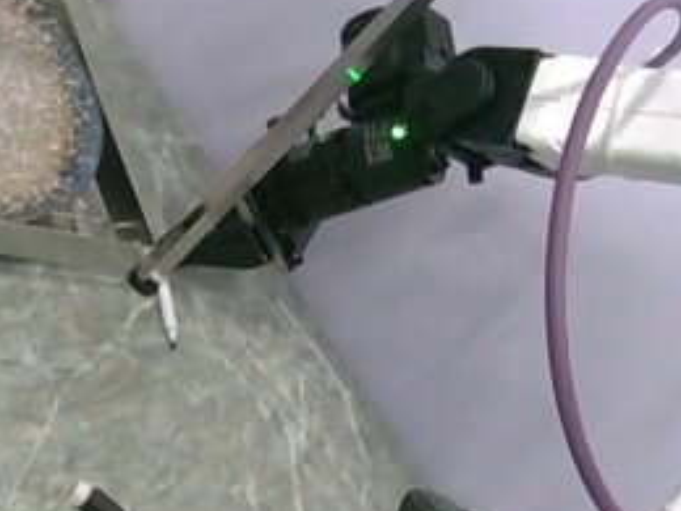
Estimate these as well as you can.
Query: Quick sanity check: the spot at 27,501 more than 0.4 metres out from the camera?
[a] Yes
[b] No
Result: a
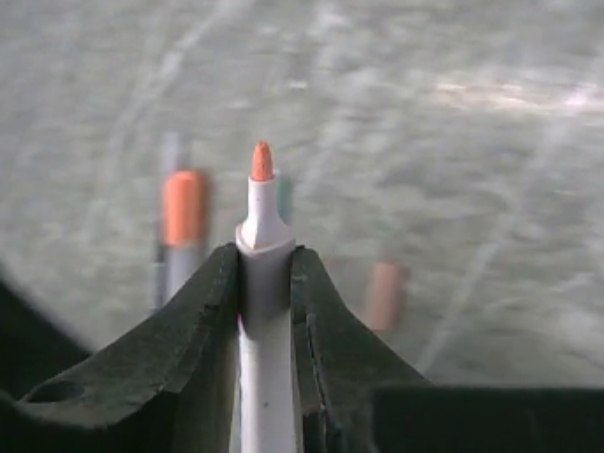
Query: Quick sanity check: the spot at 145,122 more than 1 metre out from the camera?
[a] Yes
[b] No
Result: b
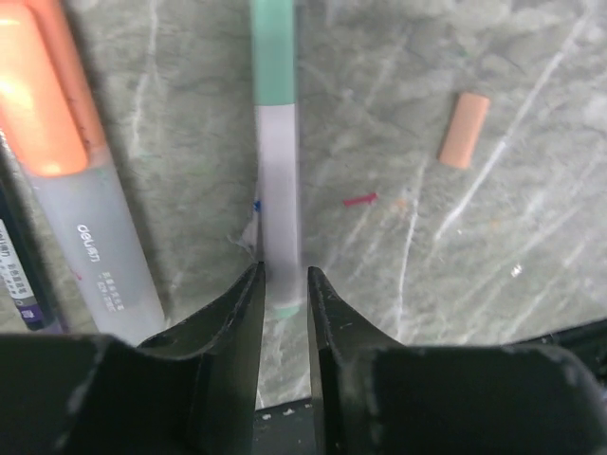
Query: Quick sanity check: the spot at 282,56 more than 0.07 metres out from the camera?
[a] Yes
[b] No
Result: a
